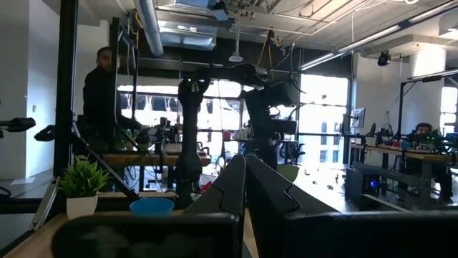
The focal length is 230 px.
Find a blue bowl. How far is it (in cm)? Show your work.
Location: (148, 207)
Edges: (129, 207), (172, 207)
Span in pixels = 172 - 129 = 43 px
Real span ~ 11.6 cm
Depth = focal length * real span / span in pixels = 230 * 11.6 / 43 = 62.0 cm
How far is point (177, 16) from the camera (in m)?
3.718
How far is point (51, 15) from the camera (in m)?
3.683
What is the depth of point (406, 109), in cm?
451.6
